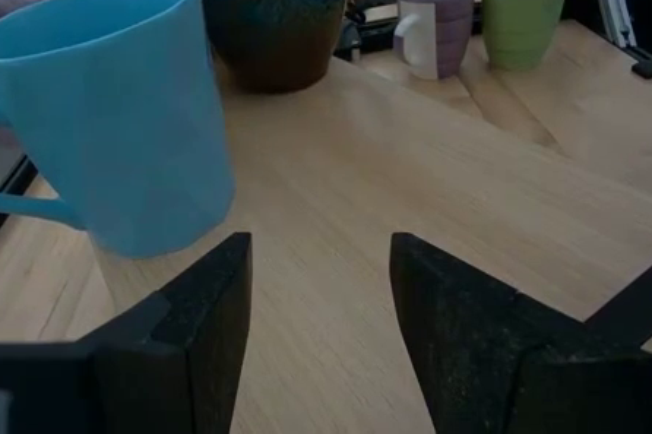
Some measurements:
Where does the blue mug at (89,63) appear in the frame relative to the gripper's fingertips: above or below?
above
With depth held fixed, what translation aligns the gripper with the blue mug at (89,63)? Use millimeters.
72 mm left, 38 mm up
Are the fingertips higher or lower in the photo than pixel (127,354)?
higher
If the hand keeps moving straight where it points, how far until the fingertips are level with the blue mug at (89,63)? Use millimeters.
54 mm
